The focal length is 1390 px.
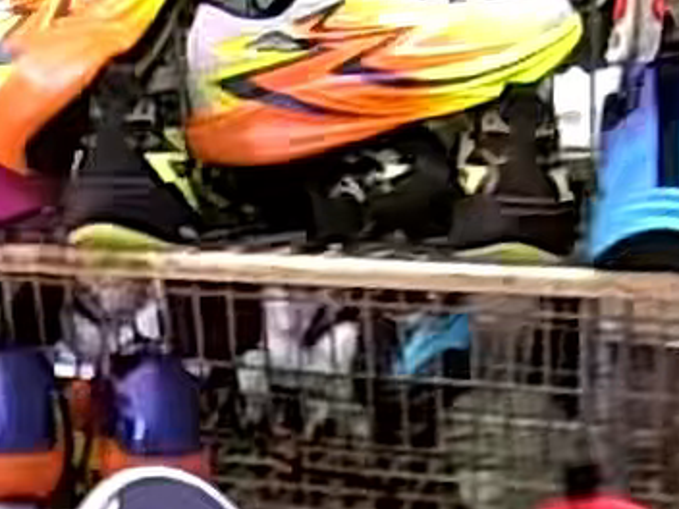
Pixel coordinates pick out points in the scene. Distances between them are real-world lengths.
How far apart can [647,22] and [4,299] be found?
60.8cm

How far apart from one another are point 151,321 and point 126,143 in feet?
1.44

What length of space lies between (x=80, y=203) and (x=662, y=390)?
1.794 feet

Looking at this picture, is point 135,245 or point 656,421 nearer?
point 135,245

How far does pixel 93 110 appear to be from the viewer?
851 millimetres

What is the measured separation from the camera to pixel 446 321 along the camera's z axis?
118.4 cm

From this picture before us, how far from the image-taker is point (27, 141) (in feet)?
2.79

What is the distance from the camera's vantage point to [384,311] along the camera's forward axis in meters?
1.20

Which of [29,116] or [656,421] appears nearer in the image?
[29,116]

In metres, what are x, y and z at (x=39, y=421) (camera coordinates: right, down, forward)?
(-0.215, 0.119, 0.998)

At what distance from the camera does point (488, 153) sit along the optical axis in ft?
2.80

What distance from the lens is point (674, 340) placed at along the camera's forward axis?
1155mm

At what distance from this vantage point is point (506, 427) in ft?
3.95

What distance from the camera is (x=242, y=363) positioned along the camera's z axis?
1.24m

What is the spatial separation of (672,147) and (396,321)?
0.47 metres

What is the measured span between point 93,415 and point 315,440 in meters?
0.23

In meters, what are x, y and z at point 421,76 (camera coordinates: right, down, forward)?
(0.053, -0.116, 0.903)

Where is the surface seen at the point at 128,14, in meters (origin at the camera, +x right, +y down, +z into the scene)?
(-0.143, -0.162, 0.933)

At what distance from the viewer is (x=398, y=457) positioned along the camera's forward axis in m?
1.19

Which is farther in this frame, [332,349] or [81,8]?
[332,349]

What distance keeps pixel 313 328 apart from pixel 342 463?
11.9cm
